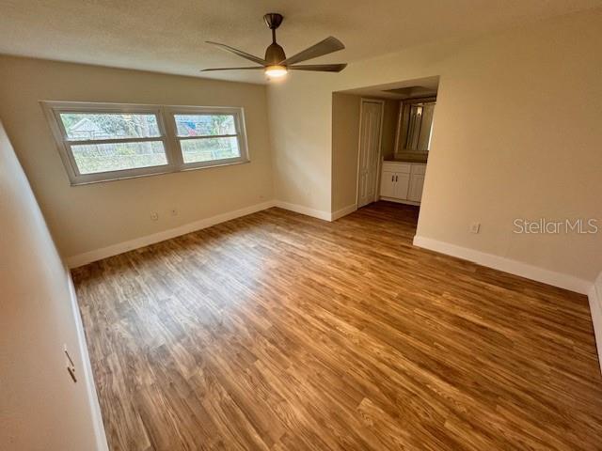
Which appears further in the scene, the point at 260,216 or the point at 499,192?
the point at 260,216

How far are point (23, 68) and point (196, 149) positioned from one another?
1.91m

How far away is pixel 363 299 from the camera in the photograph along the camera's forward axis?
240cm

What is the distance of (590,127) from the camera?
2.05m

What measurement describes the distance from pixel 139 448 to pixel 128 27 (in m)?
2.94

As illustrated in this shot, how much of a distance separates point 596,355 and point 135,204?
5.06 metres

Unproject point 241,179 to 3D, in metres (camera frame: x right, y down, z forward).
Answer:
(-1.15, -0.88, 4.64)

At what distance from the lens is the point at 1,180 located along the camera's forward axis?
1.30 metres

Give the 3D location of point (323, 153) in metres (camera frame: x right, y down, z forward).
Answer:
(0.37, -1.22, 4.07)

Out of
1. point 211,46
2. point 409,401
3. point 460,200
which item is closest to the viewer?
point 409,401

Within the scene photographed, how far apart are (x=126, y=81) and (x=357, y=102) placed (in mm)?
3399

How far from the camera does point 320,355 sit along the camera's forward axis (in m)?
1.84

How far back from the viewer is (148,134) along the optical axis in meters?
3.46

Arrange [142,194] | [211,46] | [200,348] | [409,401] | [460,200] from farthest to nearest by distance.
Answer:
[142,194] > [460,200] > [211,46] > [200,348] > [409,401]

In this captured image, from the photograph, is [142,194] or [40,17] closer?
[40,17]

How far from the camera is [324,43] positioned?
5.20 ft

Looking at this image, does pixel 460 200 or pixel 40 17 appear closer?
pixel 40 17

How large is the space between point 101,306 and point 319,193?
11.0 ft

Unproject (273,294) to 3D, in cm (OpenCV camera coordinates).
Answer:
(-29, 72, 252)

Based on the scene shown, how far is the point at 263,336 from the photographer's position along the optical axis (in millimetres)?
2018

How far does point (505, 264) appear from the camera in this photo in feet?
9.02

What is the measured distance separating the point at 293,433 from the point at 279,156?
14.2ft

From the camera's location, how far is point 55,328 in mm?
1274
